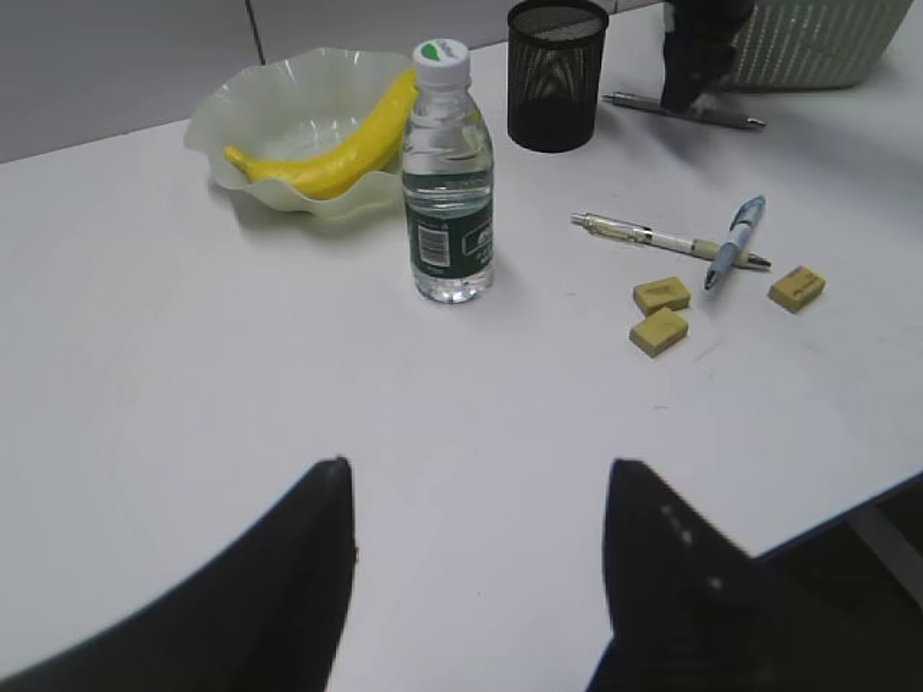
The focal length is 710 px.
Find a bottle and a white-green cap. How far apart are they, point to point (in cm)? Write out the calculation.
Bottle: pixel (447, 165), depth ~ 41.5 cm
White-green cap: pixel (440, 58), depth ~ 38.3 cm
Difference across the image ~ 5.0 cm
Depth difference = 41.5 - 38.3 = 3.2 cm
Distance = sqrt(difference across the image**2 + depth difference**2) = sqrt(5.0**2 + 3.2**2) = 5.9 cm
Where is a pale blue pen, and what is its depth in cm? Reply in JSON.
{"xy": [747, 216], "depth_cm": 52.0}
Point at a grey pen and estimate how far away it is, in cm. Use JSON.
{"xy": [710, 116], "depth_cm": 63.5}
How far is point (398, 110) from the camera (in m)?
0.576
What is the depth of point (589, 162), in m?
0.603
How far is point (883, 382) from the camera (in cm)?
43.5
